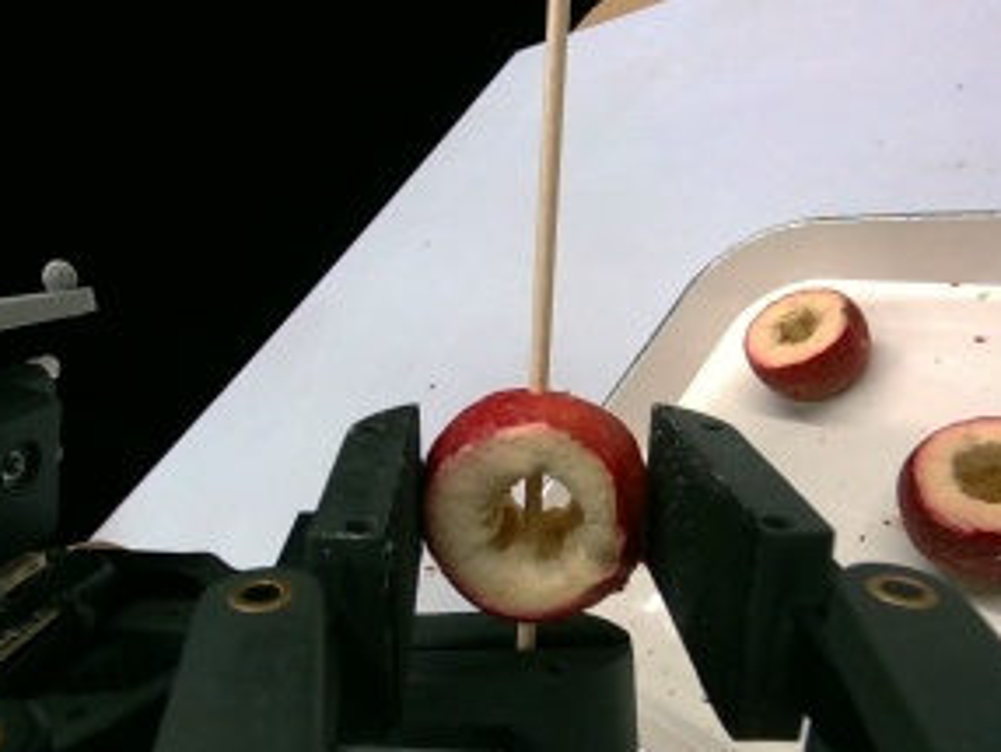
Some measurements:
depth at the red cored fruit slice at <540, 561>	8.3 cm
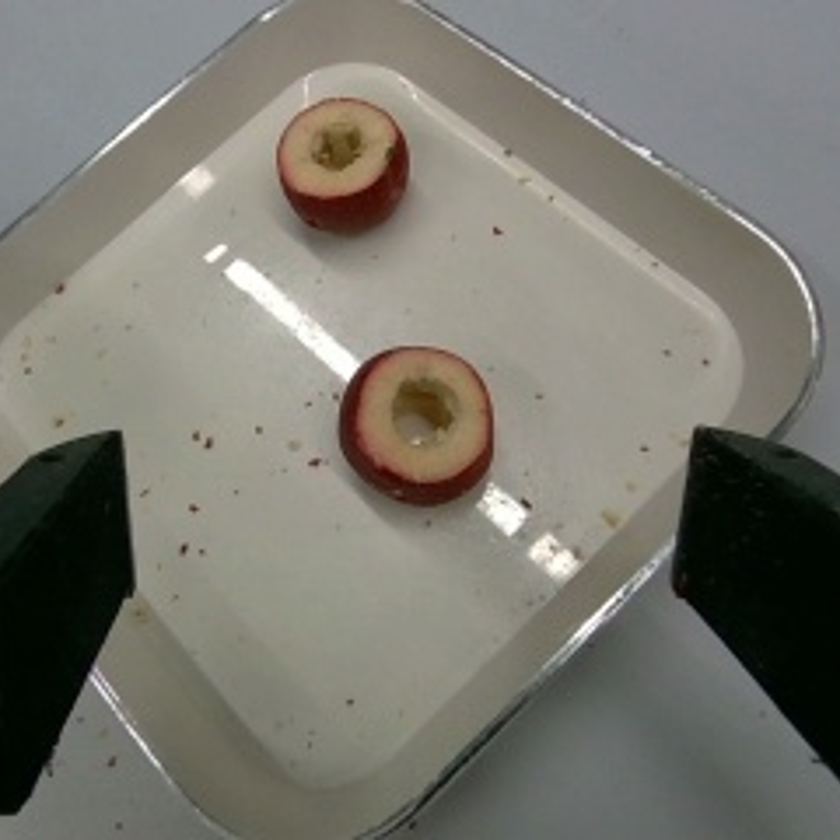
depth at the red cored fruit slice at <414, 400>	15.1 cm
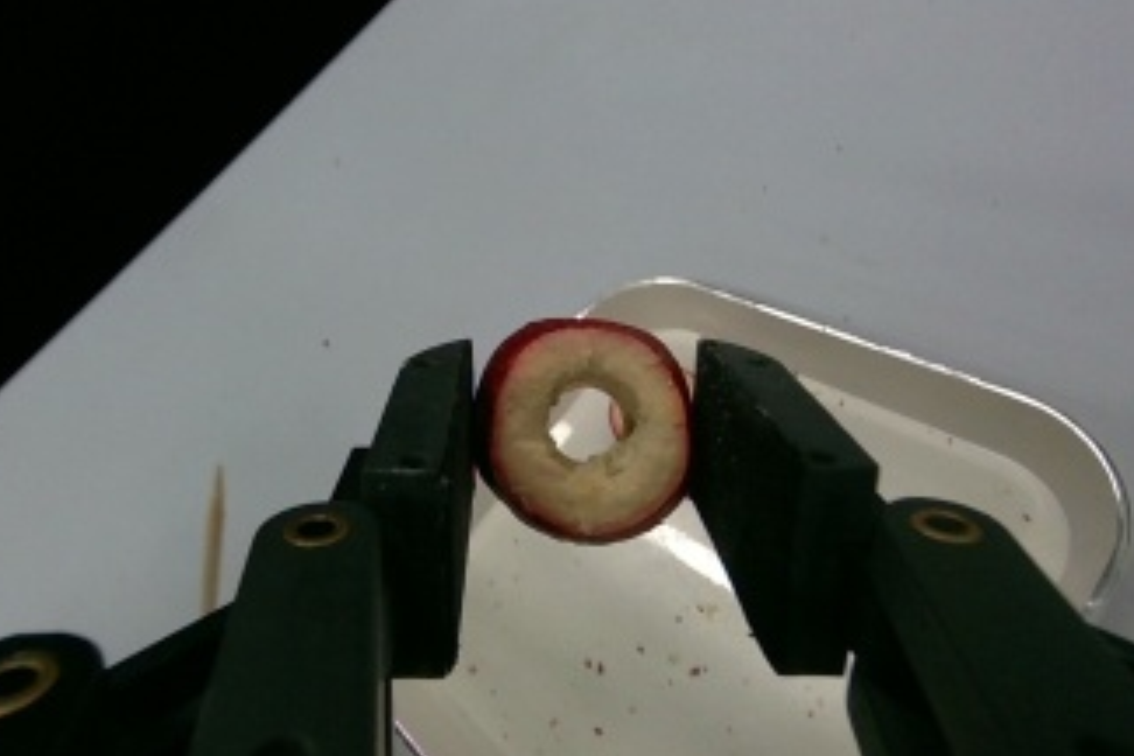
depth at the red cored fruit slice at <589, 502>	8.1 cm
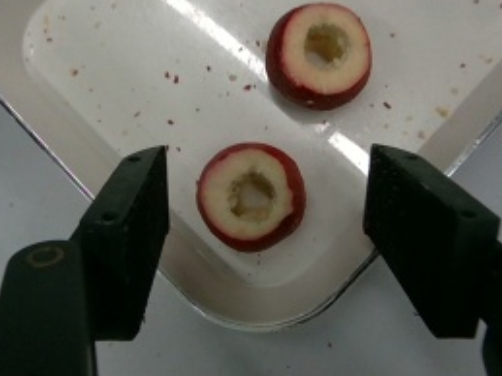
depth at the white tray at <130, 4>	15.0 cm
